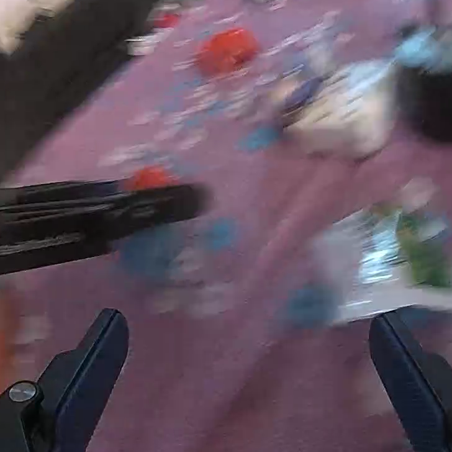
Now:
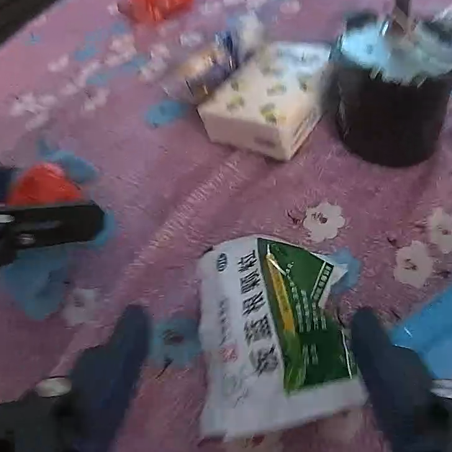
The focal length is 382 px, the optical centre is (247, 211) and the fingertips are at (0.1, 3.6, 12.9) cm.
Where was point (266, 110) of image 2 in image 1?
[350, 115]
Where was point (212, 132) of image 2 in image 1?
[305, 145]
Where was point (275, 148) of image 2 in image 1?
[364, 144]
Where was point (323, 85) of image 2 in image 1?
[393, 85]
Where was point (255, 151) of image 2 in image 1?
[345, 154]
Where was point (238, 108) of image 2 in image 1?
[326, 119]
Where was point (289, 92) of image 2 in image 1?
[366, 97]
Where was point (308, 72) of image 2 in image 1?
[377, 81]
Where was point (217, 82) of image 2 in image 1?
[301, 105]
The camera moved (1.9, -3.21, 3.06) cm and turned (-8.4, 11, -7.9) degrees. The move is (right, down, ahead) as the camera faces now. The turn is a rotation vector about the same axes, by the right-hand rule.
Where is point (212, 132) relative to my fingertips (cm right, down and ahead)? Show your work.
In image 1: (305, 145)
Lens distortion: small
With the camera's turn undone = (305, 145) rotated by (8.4, -11, 7.9) degrees = (245, 91)
Disparity in y = 91 − 132 = -41 px
Pixels from centre = 91 − 211 = -120 px
Depth = (focal length × move down − pixels from centre × move ahead) ÷ disparity = (382 × (-3.21) − (-120) × 3.06) ÷ (-41) = (-1226.22 − (-367.2)) ÷ (-41) = -859.02 ÷ (-41) = 21.0 cm
Right of the camera = (x − centre x) × depth ÷ focal length = (212 − 247) × 21.0 ÷ 382 = -1.9 cm
Down from the camera = (y − centre y) × depth ÷ focal length = (132 − 211) × 21.0 ÷ 382 = -4.3 cm
Offset = (right, down, depth) − fingertips = (-1.9, -4.3, 21.0) − (0.1, 3.6, 12.9) = (-2.0, -7.9, 8.1) cm
Between the fingers? no
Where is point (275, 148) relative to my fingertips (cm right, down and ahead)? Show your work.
In image 1: (364, 144)
Lens distortion: small
With the camera's turn undone = (364, 144) rotated by (8.4, -11, 7.9) degrees = (302, 100)
Disparity in y = 100 − 148 = -48 px
Pixels from centre = 100 − 211 = -111 px
Depth = (focal length × move down − pixels from centre × move ahead) ÷ disparity = (382 × (-3.21) − (-111) × 3.06) ÷ (-48) = (-1226.22 − (-339.66)) ÷ (-48) = -886.56 ÷ (-48) = 18.5 cm
Right of the camera = (x − centre x) × depth ÷ focal length = (275 − 247) × 18.5 ÷ 382 = 1.4 cm
Down from the camera = (y − centre y) × depth ÷ focal length = (148 − 211) × 18.5 ÷ 382 = -3.1 cm
Offset = (right, down, depth) − fingertips = (1.4, -3.1, 18.5) − (0.1, 3.6, 12.9) = (1.3, -6.7, 5.6) cm
Between the fingers? no
